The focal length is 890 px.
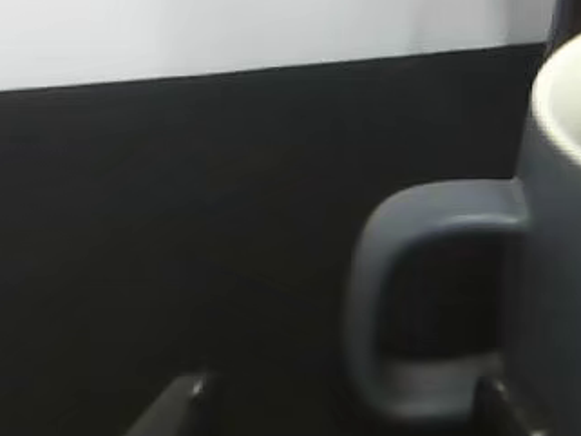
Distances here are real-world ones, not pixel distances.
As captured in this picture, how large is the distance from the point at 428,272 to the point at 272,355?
0.166ft

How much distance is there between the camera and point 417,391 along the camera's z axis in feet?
0.67

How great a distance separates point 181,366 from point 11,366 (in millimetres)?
47

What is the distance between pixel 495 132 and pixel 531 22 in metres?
0.08

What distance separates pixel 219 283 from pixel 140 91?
0.14m

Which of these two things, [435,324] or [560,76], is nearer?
[560,76]

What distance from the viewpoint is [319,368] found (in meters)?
0.22

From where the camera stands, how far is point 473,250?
0.824ft

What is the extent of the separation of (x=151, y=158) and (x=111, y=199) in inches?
1.06

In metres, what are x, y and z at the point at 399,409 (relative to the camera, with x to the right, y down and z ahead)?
(0.025, 0.044, 0.204)

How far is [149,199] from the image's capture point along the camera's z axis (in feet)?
0.99

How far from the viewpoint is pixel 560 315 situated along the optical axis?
15.5 centimetres

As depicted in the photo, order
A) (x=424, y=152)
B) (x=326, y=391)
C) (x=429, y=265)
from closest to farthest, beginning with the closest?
(x=326, y=391), (x=429, y=265), (x=424, y=152)

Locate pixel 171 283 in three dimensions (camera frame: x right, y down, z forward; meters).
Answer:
(-0.035, 0.019, 0.262)

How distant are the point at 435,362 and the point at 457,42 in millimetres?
194

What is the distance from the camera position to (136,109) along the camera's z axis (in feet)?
1.18

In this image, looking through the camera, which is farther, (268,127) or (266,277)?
(268,127)

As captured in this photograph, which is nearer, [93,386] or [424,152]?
[93,386]

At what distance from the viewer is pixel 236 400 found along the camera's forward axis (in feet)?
0.72

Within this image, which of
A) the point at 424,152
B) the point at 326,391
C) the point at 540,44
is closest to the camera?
the point at 326,391

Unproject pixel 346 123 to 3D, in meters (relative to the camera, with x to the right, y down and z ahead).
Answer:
(0.021, -0.035, 0.325)

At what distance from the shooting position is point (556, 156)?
145 millimetres

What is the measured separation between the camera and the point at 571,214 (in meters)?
0.14
